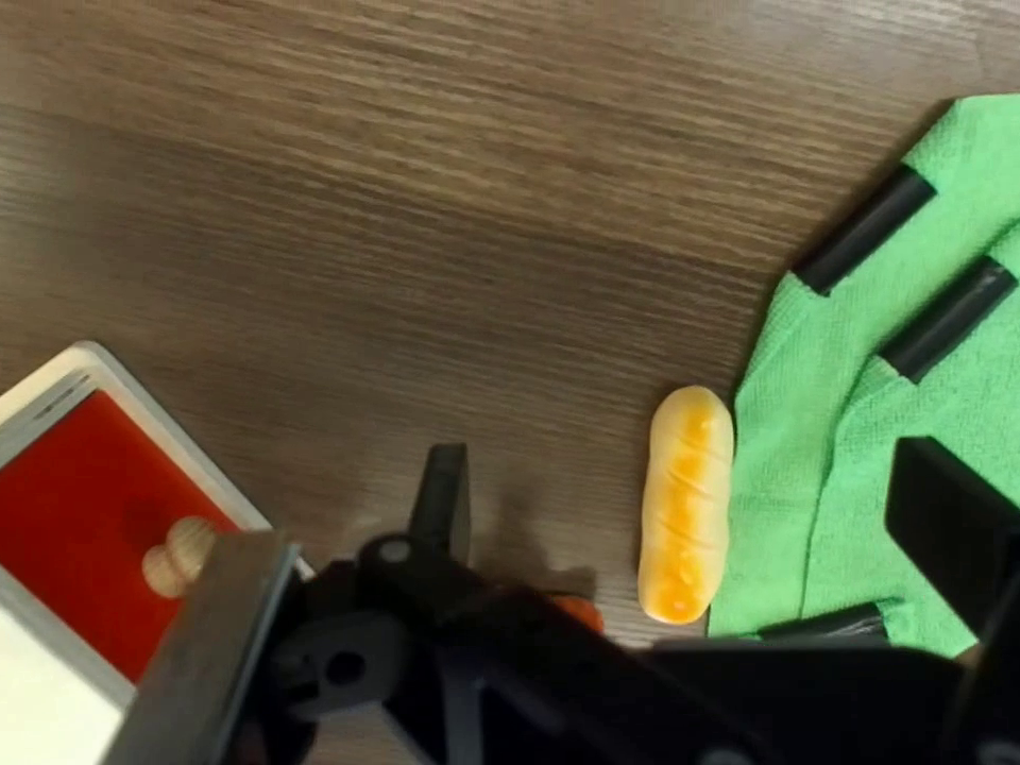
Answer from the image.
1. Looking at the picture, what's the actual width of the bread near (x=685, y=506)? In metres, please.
Around 0.033 m across.
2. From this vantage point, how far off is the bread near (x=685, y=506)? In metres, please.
Roughly 0.293 m from the viewpoint.
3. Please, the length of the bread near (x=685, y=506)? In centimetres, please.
About 9.6 cm.
